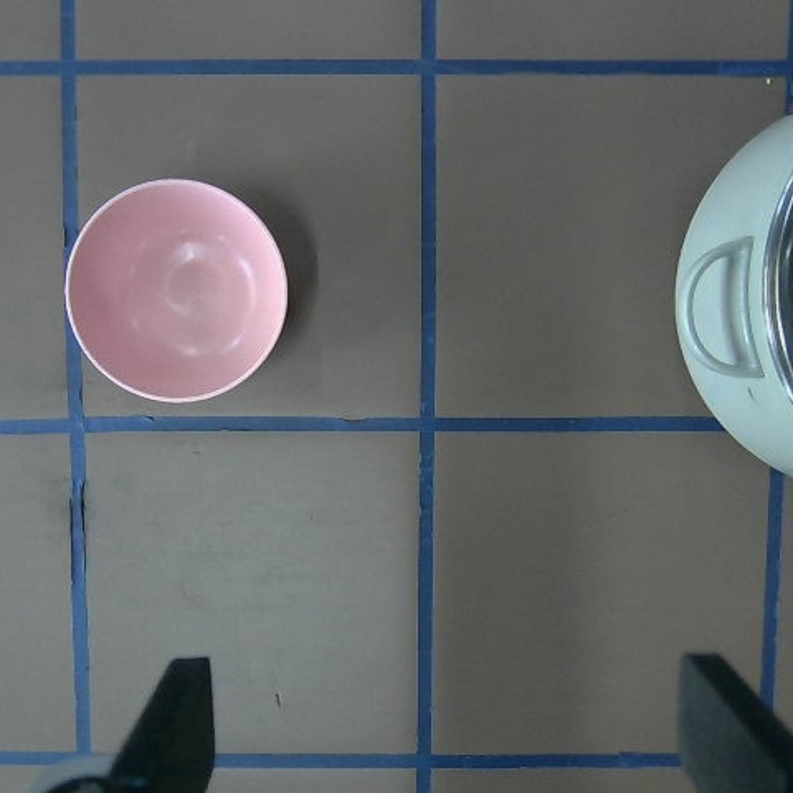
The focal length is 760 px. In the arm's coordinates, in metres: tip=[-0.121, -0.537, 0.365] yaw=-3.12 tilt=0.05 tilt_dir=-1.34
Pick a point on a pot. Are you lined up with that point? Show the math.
Pot: pixel (732, 313)
Going straight down, the gripper lands at: (405, 455)
Error right in the image ≈ 0.174 m
Error up in the image ≈ 0.088 m
Image right, in the arm's axes = (cos(yaw), sin(yaw)) = (cos(-3.12), sin(-3.12)) = (-1.000, -0.022)
Image up, in the arm's axes = (-sin(yaw), cos(yaw)) = (0.022, -1.000)
Move = error right * image right + error up * image up = 0.174 * (-1.000, -0.022) + 0.088 * (0.022, -1.000) = (-0.172, -0.092) m
Target = tip + move = (-0.121, -0.537) + (-0.172, -0.092) = (-0.293, -0.629) m
Length of the move = sqrt((-0.172)^2 + (-0.092)^2) = 0.195 m
Lined up (within 0.02 m)? 0.195 >= 0.02, so no
